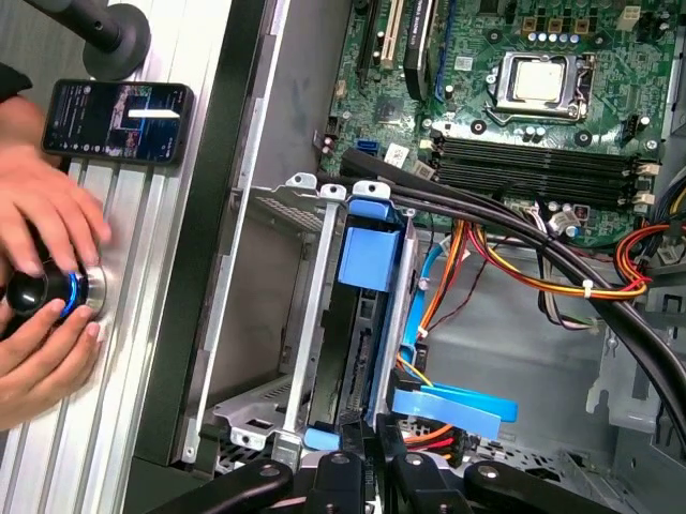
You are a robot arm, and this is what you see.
1. Would moving the phone a bit to the left, as the camera sees it, bring it sideways closer to the disk?
no
2. If you listed the objects in the order a Hebrew reader scans a line, which comes last, the disk or the phone?
the phone
3. Rotating the picture 90 degrees counterclockwise, which would sit farther left, the disk or the phone?
the phone
4. If both were identical tools, which would look smaller to this wrist camera, the disk or the phone?
the phone
